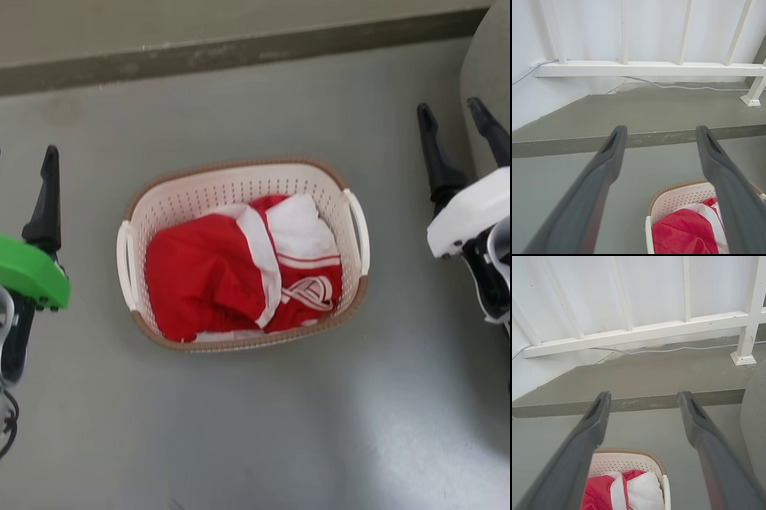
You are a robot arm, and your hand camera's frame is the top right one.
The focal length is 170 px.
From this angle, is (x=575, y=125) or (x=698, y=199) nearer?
(x=698, y=199)

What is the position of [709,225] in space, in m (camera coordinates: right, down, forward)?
(0.161, 0.226, 0.383)

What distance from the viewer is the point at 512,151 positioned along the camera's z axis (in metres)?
0.577

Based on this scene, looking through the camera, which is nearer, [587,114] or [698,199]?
[698,199]

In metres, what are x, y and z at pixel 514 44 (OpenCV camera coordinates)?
(-0.326, -0.217, 0.460)

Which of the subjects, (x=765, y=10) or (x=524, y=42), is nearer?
(x=524, y=42)

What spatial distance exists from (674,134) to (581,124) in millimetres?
331

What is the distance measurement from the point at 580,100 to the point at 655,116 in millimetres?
315

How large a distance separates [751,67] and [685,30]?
1.050ft

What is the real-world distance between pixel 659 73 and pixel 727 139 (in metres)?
0.389

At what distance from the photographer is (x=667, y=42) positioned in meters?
0.766

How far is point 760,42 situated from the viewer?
81.0 cm

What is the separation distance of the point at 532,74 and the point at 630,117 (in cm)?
33.7

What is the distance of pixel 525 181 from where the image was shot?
54.8cm

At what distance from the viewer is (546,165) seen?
58.8cm

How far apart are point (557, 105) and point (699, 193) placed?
0.574 metres

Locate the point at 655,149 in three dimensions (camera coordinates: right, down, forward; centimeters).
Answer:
(6.1, 8.5, 64.0)

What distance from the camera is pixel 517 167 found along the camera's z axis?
0.580 meters

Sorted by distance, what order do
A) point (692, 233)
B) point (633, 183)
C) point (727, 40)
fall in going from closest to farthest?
point (692, 233) → point (633, 183) → point (727, 40)

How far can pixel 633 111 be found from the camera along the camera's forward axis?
685 millimetres

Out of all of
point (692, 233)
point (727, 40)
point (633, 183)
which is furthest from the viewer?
point (727, 40)

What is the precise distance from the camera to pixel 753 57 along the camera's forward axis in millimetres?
866

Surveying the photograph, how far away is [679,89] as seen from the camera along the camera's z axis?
81.8 cm
